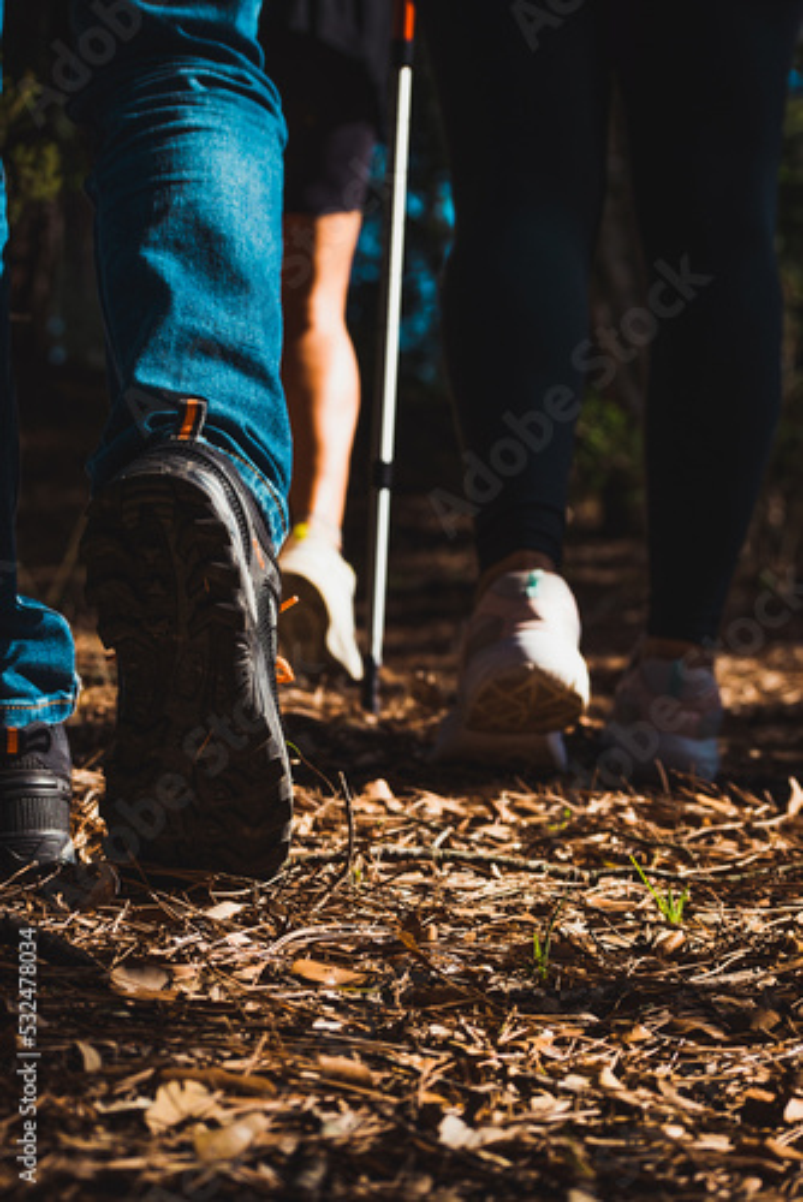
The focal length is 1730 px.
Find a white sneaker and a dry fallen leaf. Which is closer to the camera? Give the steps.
White sneaker: pixel (518, 674), depth ≈ 129.6 cm
Dry fallen leaf: pixel (325, 972), depth ≈ 100.5 cm
Compare the depths: 100.5 < 129.6
Closer: dry fallen leaf
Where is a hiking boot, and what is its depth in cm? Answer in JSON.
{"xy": [188, 667], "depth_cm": 103.6}
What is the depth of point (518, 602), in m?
1.352
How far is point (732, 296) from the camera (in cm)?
146.2
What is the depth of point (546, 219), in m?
1.426
